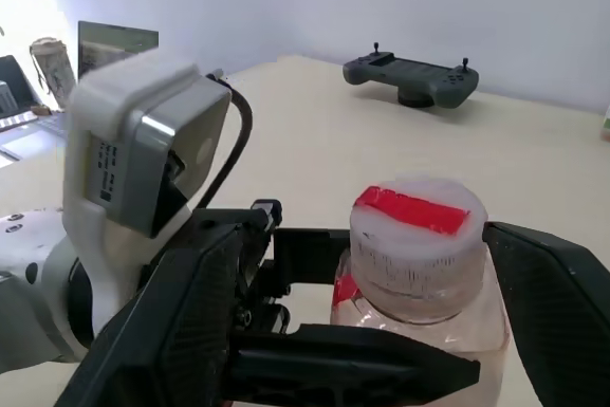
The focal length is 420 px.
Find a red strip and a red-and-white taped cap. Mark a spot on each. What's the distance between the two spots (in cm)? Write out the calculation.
Red strip: at (444, 219), depth ≈ 10.5 cm
Red-and-white taped cap: at (418, 247), depth ≈ 10.0 cm
Gap across the image ≈ 1.0 cm
Depth gap = 10.5 − 10.0 = 0.5 cm
Straight-line distance = √(gap across the image² + depth gap²) = √(1.0² + 0.5²) = 1.1 cm
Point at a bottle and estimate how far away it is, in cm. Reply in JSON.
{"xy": [416, 277], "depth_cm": 10.2}
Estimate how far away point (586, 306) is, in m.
0.065
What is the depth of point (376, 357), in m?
0.105
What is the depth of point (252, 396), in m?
0.115
